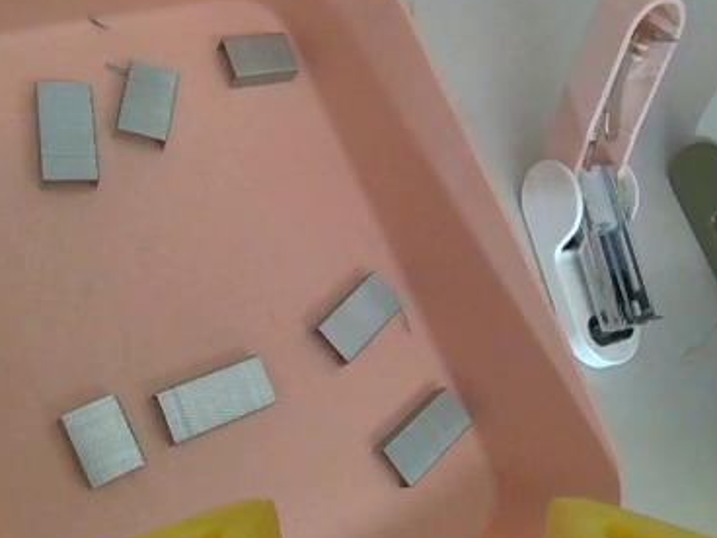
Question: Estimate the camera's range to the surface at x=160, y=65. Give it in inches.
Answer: 8.0

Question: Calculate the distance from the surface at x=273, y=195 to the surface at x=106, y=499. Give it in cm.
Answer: 8.6

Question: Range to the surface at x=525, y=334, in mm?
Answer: 188

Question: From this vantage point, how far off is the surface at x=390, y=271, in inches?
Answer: 8.5

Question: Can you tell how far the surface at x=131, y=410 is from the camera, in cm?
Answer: 17.9

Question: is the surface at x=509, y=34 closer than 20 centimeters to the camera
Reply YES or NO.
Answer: NO

